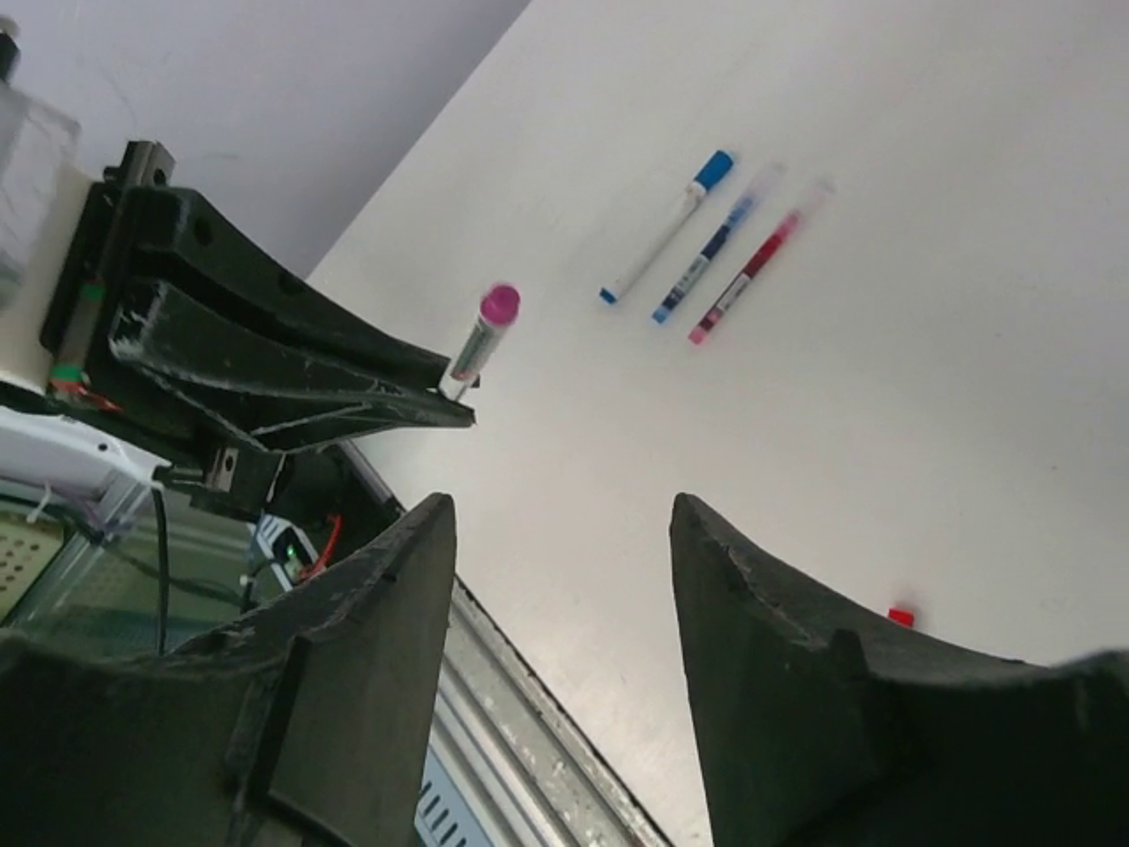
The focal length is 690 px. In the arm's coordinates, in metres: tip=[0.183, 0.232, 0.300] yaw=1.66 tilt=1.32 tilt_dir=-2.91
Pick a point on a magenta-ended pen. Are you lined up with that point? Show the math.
Magenta-ended pen: pixel (500, 304)
Spot straight below the gripper: (813, 627)
Error right in the image ~ -0.022 m
Error up in the image ~ 0.060 m
Image right, in the arm's axes = (cos(yaw), sin(yaw)) = (cos(1.66), sin(1.66)) = (-0.089, 0.996)
Image up, in the arm's axes = (-sin(yaw), cos(yaw)) = (-0.996, -0.089)
Move = error right * image right + error up * image up = -0.022 * (-0.089, 0.996) + 0.060 * (-0.996, -0.089) = (-0.058, -0.027) m
New position = tip + move = (0.183, 0.232) + (-0.058, -0.027) = (0.125, 0.205) m
Length of the move = sqrt((-0.058)**2 + (-0.027)**2) = 0.064 m
Lined up (within 0.02 m)? 0.064 >= 0.02, so no
